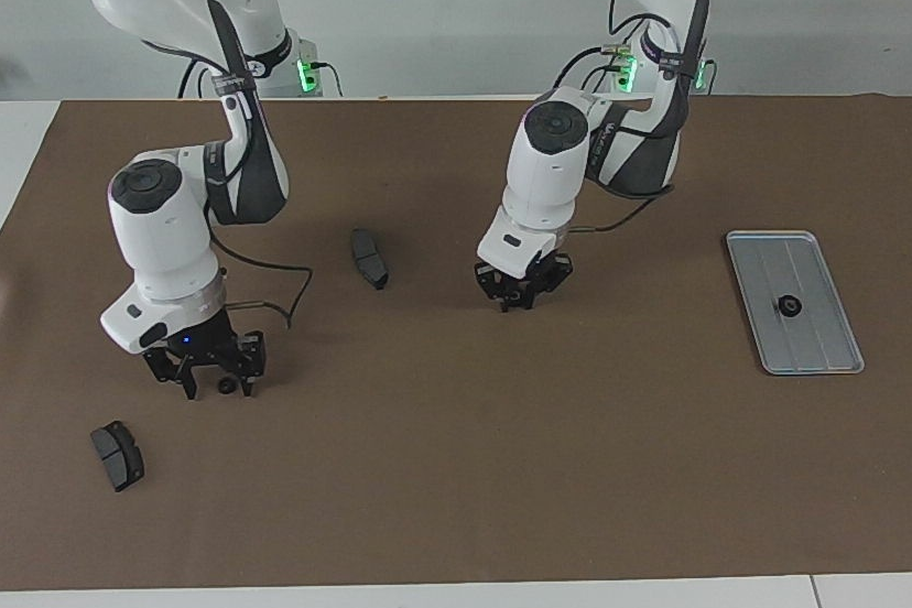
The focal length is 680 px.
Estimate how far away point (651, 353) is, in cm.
95.2
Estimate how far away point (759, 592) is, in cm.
77.7
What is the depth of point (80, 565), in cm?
77.9
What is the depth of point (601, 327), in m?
0.97
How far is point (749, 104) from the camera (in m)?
1.24
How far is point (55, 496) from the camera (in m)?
0.82
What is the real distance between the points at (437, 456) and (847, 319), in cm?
62.5
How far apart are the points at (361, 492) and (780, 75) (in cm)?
183.5
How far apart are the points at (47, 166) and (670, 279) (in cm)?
103.4
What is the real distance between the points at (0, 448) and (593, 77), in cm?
119.7
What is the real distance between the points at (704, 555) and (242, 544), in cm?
54.5
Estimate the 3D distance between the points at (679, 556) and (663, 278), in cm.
39.0
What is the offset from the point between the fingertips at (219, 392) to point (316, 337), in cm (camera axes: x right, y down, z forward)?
11.5, -6.4, 6.0
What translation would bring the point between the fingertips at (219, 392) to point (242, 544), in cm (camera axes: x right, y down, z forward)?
6.6, 15.5, -10.2
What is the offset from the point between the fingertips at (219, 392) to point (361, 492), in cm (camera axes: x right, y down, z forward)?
20.0, 10.8, -6.5
